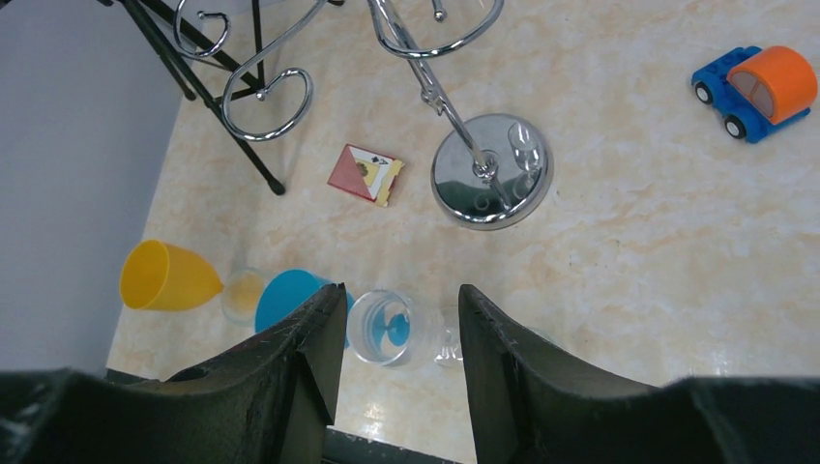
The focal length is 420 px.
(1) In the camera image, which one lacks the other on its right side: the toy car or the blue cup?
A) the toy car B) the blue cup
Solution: A
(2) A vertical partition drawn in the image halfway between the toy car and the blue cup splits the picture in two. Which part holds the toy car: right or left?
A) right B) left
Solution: A
